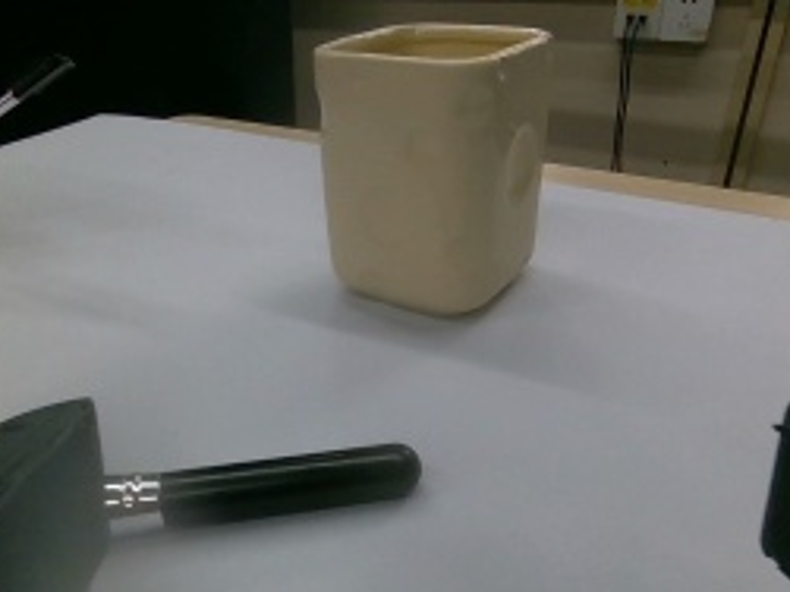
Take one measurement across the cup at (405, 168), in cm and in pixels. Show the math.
Real size ≈ 9.7 cm
Edge pixels: (322, 168), (542, 168)
Apparent size = 542 - 322 = 220 px
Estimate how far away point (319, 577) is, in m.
0.192
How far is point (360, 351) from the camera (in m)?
0.289
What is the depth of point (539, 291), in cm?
32.5
